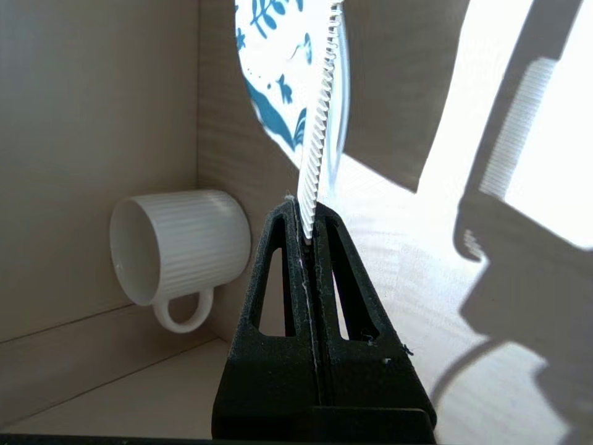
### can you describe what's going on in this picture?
a black gripper is reaching in from the bottom, with a white ridged edge of something between its fingers and a blue-and-white patterned piece just beyond. a white ribbed mug lies on its side to the left. strong light and dark shadows fall across the surface on the right.

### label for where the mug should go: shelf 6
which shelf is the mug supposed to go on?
the mug should go on shelf 6.

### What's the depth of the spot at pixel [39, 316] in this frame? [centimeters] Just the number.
32.1

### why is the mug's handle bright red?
the mug's handle isn't red, it's white like the rest of the mug.

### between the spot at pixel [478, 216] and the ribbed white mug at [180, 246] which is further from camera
ribbed white mug at [180, 246]

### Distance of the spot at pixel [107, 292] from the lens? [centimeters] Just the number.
36.2

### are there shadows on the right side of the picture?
yes, there are dark shadows across the bright surface on the right.

